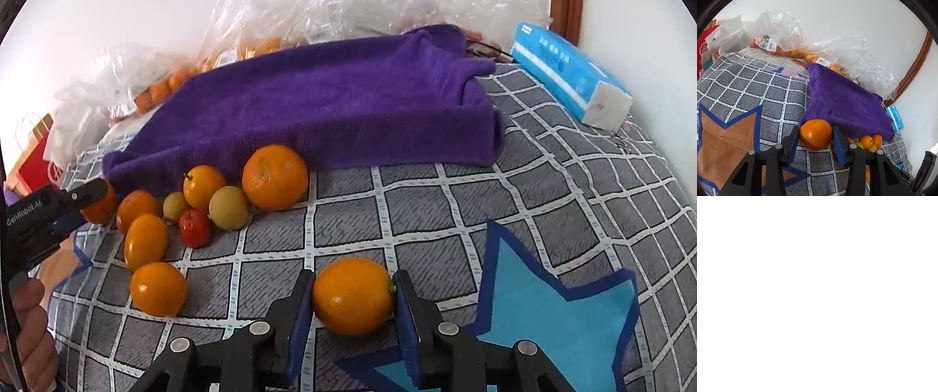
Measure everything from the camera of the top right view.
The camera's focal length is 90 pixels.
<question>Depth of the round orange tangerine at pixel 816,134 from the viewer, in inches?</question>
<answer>It's 3.9 in away.</answer>
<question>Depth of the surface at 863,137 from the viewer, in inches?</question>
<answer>It's 6.6 in away.</answer>
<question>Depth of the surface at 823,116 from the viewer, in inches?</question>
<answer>It's 5.2 in away.</answer>
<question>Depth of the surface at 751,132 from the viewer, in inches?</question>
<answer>It's 3.7 in away.</answer>
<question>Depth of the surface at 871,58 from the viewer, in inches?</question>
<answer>It's 17.0 in away.</answer>
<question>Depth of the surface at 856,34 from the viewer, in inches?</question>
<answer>It's 13.9 in away.</answer>
